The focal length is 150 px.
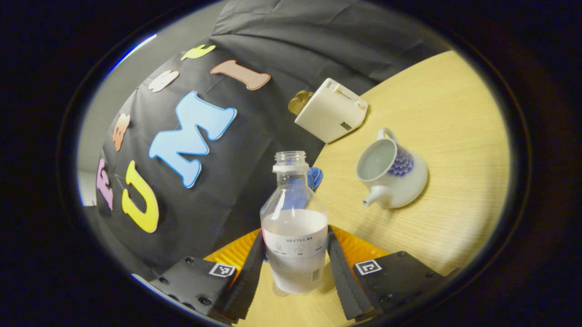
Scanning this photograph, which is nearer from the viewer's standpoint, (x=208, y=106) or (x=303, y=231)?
(x=303, y=231)

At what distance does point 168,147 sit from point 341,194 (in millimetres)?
715

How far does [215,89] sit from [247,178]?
525 mm

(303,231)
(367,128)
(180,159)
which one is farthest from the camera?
(180,159)

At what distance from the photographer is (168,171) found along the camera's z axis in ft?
1.562

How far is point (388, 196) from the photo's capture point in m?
0.141

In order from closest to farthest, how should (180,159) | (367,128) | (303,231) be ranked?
(303,231) → (367,128) → (180,159)

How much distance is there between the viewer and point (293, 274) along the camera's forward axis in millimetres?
97

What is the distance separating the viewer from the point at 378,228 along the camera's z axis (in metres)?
0.160

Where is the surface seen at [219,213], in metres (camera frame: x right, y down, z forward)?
(-0.299, 0.225, 0.519)

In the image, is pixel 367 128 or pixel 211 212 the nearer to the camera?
pixel 367 128

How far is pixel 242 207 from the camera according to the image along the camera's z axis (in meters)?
0.545

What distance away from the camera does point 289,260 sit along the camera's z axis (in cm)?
9.6

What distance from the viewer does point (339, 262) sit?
0.240 feet

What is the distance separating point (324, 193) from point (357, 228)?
188mm

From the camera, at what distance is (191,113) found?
1.685 feet

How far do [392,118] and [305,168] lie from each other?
1.045 ft

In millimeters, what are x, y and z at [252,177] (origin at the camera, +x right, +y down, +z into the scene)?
(-158, 52, 564)

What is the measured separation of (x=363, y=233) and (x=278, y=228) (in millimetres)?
156

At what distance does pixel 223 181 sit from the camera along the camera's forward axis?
53.5 centimetres

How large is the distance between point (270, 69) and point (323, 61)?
0.289 meters

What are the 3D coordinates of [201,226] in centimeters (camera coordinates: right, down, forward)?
(-39.4, 30.0, 49.2)

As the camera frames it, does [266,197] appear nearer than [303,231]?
No
